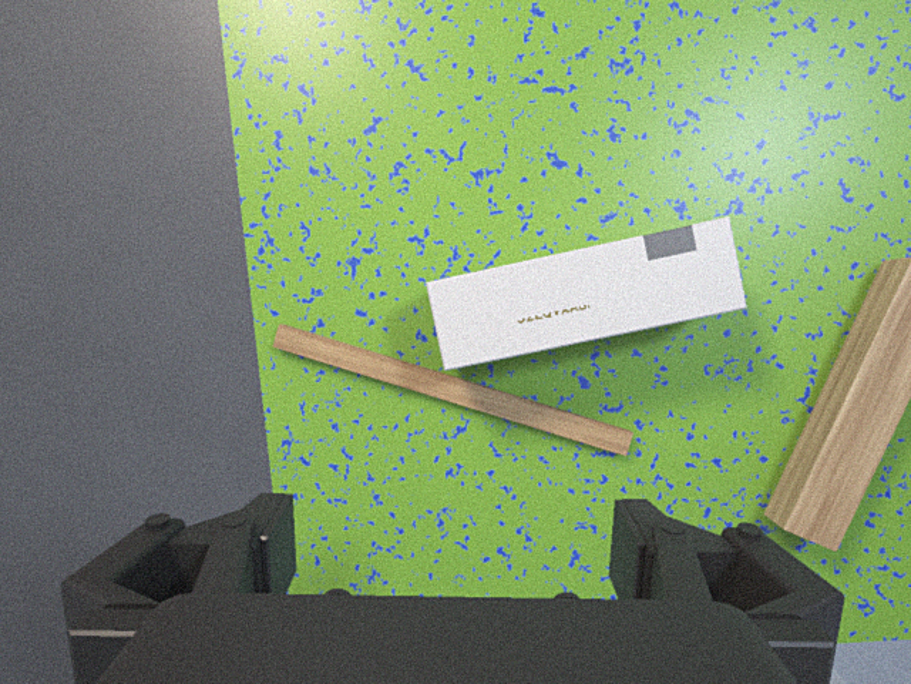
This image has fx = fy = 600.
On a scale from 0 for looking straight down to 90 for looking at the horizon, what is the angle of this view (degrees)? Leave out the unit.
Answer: 5
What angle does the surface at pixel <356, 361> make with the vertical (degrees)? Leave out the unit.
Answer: 90
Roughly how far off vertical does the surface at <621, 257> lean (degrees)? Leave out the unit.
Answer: 90
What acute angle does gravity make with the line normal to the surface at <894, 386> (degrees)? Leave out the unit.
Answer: 0
